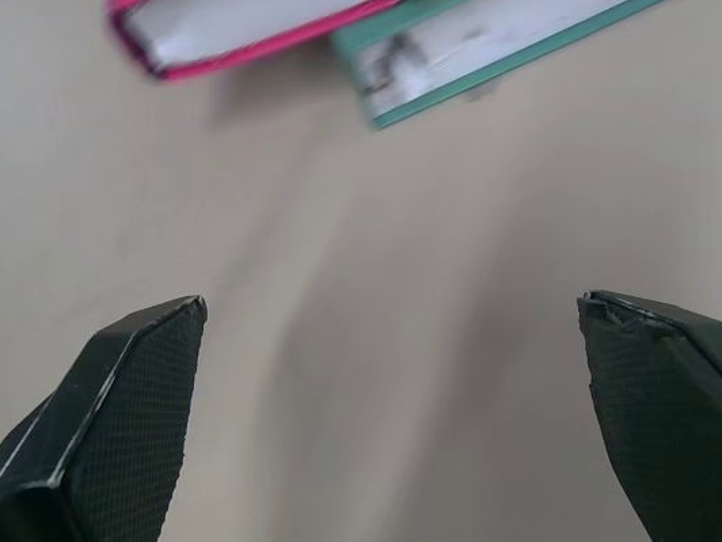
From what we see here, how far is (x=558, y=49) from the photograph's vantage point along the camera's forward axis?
6.07 inches

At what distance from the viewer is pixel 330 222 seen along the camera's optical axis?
0.147m

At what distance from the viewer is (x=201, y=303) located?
99 mm

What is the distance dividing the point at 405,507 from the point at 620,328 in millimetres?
55

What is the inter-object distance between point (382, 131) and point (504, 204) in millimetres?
45

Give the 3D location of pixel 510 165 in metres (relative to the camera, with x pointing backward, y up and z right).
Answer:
(-0.140, 0.028, 0.039)

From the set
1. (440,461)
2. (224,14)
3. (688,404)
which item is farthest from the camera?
(224,14)

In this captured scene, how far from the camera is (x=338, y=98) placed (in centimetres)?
16.8

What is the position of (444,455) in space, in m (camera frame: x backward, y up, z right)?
(-0.111, -0.038, 0.017)

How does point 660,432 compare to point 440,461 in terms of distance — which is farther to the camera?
point 440,461

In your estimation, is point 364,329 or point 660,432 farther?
point 364,329

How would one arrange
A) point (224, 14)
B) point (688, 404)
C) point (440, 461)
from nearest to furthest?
point (688, 404), point (440, 461), point (224, 14)

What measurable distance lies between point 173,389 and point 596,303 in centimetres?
7.2

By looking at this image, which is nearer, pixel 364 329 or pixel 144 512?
pixel 144 512

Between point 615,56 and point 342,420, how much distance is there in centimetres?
12.2

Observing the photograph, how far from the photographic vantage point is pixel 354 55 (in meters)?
0.140

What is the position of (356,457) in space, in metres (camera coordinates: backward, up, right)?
(-0.117, -0.040, -0.001)

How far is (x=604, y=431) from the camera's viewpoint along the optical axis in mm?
90

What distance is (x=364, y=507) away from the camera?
0.366 ft

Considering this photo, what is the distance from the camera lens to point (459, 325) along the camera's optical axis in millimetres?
123

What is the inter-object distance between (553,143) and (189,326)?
10.2 centimetres

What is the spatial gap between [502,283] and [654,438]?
0.053 metres

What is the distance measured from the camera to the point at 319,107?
0.168 meters
